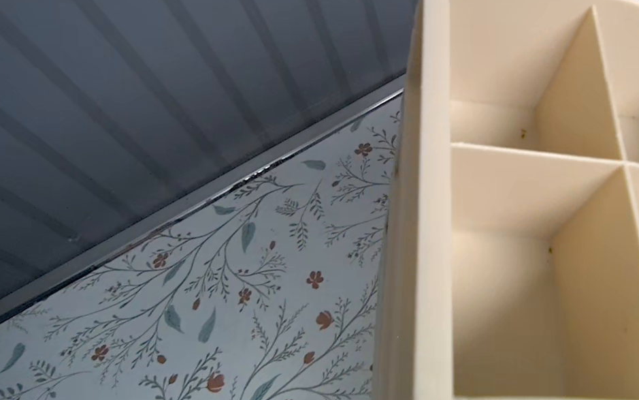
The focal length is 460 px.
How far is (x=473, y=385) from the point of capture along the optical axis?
138 mm

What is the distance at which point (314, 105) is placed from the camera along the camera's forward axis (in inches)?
22.47

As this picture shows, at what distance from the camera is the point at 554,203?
14.0 centimetres

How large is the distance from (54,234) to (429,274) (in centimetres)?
56.5

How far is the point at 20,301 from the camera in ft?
1.943

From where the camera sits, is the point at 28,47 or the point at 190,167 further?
the point at 190,167

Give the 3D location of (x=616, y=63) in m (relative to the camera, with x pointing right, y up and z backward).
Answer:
(0.120, 0.052, -0.161)

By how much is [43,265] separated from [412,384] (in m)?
0.600

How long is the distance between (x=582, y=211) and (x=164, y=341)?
0.432m

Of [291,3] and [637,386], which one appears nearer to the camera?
[637,386]

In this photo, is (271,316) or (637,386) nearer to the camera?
(637,386)

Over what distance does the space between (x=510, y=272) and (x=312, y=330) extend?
0.306 metres

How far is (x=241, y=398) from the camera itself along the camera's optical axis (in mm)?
434

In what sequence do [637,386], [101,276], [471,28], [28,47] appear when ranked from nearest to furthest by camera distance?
[637,386], [471,28], [28,47], [101,276]

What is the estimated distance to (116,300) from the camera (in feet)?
1.733

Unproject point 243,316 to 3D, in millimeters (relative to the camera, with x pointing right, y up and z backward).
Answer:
(-64, -101, -470)

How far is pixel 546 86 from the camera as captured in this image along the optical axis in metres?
0.174

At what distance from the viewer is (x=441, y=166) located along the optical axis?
10.4 cm

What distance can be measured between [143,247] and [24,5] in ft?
0.784

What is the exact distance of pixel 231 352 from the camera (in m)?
0.457

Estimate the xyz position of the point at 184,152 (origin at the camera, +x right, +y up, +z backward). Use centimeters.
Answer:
(-14.0, 5.1, -55.5)

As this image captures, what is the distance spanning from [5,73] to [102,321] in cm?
22.8

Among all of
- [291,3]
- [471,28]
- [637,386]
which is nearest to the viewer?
[637,386]
